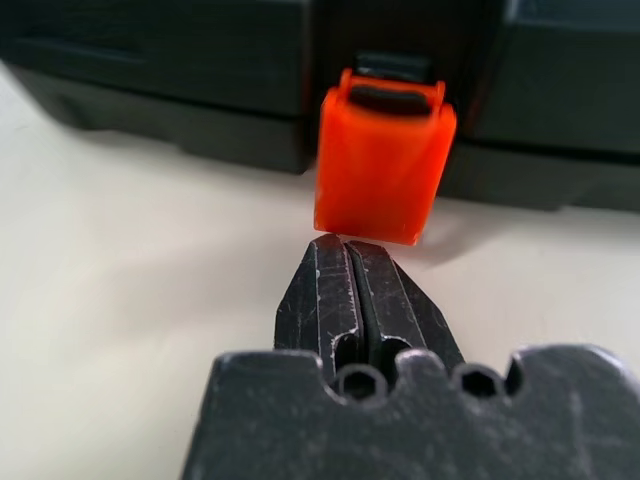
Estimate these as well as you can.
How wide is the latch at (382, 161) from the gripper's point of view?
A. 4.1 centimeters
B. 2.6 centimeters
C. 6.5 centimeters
B

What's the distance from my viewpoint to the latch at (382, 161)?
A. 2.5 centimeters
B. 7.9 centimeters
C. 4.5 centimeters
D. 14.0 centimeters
B

